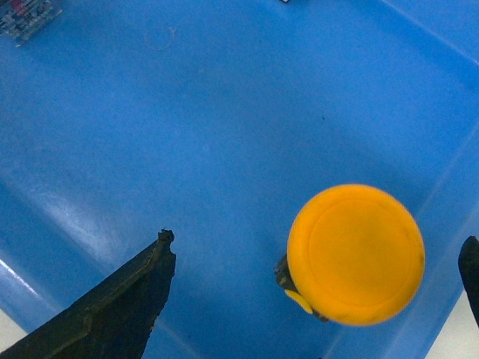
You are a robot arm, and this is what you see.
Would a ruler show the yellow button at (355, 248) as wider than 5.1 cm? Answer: No
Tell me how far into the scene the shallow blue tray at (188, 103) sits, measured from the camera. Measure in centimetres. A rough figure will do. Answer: 18 cm
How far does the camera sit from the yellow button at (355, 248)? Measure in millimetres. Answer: 92 mm
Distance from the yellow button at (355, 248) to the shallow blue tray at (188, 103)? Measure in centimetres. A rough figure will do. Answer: 13 cm
